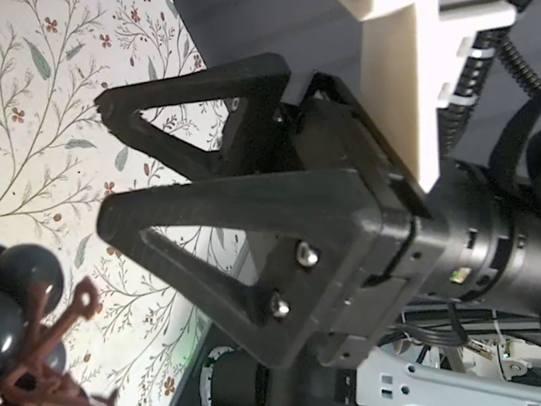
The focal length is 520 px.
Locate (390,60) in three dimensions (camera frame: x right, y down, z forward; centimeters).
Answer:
(3.7, -4.4, 17.7)

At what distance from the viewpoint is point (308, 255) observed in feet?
0.54

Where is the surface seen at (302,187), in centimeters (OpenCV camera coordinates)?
(0.8, -0.5, 16.1)

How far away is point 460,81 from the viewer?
19.6cm

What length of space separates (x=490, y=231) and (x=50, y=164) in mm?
308

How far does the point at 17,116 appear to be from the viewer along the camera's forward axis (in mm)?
366

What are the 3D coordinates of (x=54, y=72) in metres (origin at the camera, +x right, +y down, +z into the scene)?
(-0.180, -0.101, 0.402)

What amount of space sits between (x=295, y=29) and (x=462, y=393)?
384 millimetres

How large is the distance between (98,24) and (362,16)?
366mm

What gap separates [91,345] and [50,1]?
26.8 centimetres

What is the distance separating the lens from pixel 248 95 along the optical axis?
0.707 ft

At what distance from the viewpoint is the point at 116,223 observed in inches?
6.10

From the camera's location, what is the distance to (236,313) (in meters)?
0.18

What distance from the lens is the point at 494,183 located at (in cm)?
23.1

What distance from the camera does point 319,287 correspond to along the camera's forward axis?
16.7cm

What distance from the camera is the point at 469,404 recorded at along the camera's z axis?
0.45m

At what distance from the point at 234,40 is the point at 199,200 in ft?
1.72
